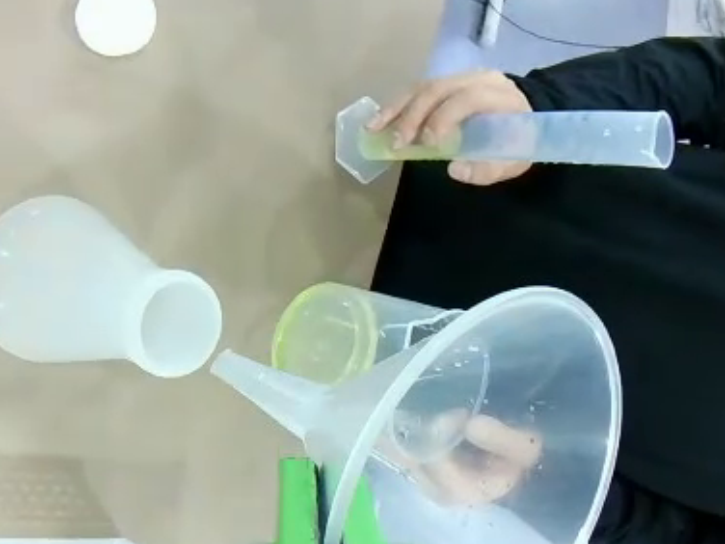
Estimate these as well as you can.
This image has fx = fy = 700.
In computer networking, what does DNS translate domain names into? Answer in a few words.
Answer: IP addresses
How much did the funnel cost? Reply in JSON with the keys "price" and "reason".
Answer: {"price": null, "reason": "The photo doesn't show what the funnel cost."}
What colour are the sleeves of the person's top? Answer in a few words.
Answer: Black
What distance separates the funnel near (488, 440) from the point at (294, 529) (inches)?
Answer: ~3.2 inches
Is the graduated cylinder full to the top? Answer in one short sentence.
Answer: No, there is only some liquid near its base.
